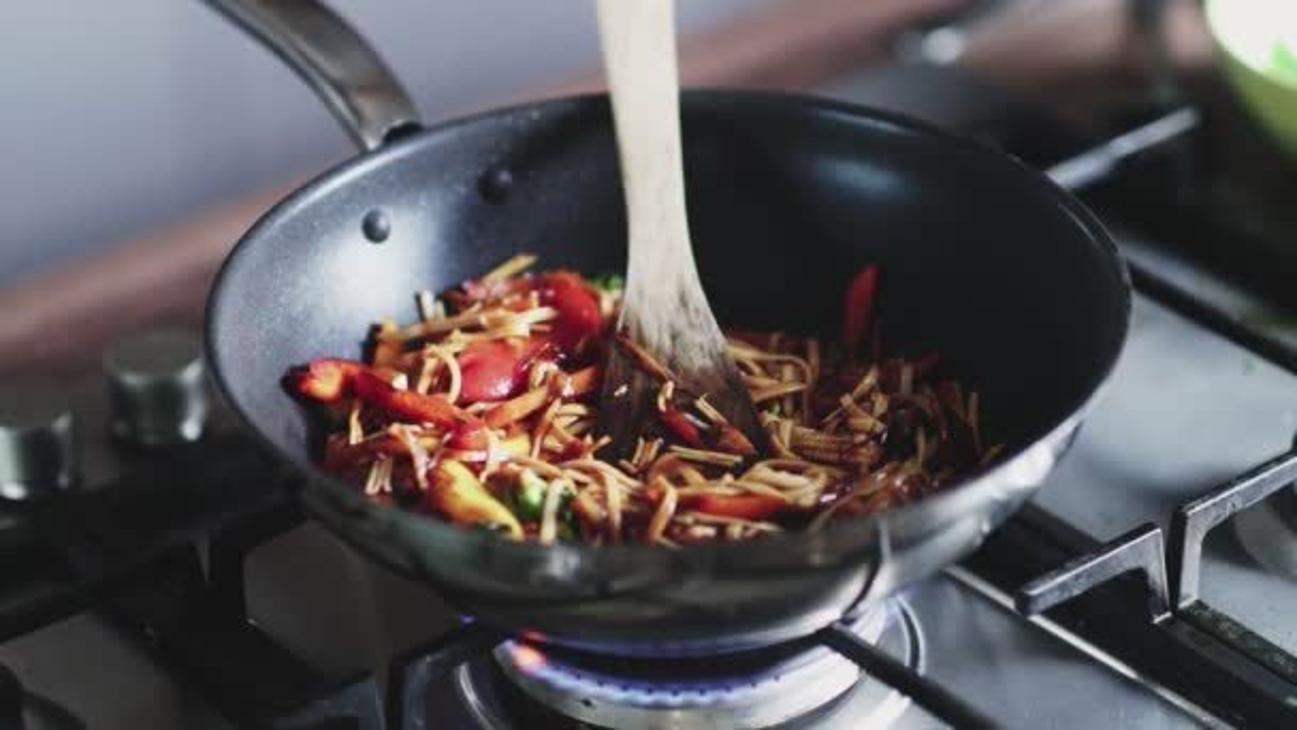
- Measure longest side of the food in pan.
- Approximately 22.0 cm.
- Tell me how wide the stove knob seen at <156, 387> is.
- I'd estimate 3.9 cm.
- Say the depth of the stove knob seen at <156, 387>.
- About 87.8 cm from the camera.
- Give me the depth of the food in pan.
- 78.2 cm.
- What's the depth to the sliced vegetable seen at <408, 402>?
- Roughly 80.1 cm.
